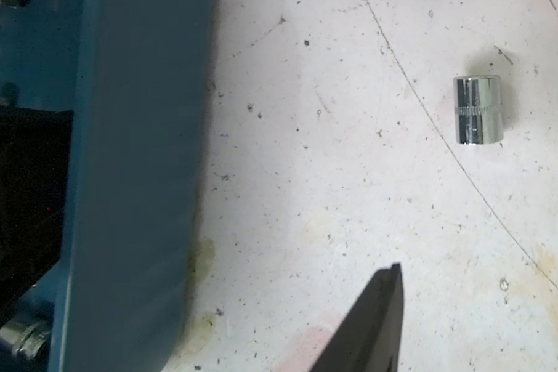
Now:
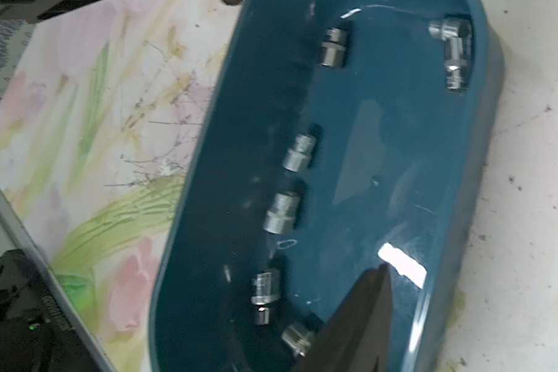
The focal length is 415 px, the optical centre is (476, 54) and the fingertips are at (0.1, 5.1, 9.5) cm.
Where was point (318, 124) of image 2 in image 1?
[10, 83]
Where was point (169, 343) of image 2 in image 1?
out of view
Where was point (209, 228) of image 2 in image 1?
out of view
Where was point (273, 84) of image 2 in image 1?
out of view
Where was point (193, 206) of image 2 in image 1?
out of view
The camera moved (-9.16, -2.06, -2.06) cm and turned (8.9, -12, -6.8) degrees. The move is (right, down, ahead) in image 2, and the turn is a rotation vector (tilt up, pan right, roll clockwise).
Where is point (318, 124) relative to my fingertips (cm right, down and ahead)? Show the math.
Same point in image 1: (10, 83)
Lens distortion: small
Corrected for the turn = (10, 83) rotated by (-8.9, 12, 6.8) degrees = (164, 96)
Shift in x = 164 - 318 = -154 px
Pixels from centre = 164 - 476 = -312 px
Depth = (focal length * move right - pixels from centre * move ahead) / shift = (415 * (-9.16) - (-312) * (-2.06)) / (-154) = (-3801.4 - 642.72) / (-154) = -4444.12 / (-154) = 28.9 cm
Right of the camera ≈ -11.0 cm
Down from the camera ≈ 4.6 cm
Offset = (right, down, depth) - fingertips = (-11.0, 4.6, 28.9) - (0.1, 5.1, 9.5) = (-11.1, -0.5, 19.4) cm
Is that point where the fingertips would close? no
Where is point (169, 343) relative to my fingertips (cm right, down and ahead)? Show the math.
Same point in image 1: out of view, so can't triangulate
Estimated depth ≈ 23.1 cm
Right of the camera ≈ -17.2 cm
Down from the camera ≈ 15.1 cm
Offset = (right, down, depth) - fingertips = (-17.2, 15.1, 23.1) - (0.1, 5.1, 9.5) = (-17.3, 10.0, 13.6) cm
Is that point where the fingertips would close? no
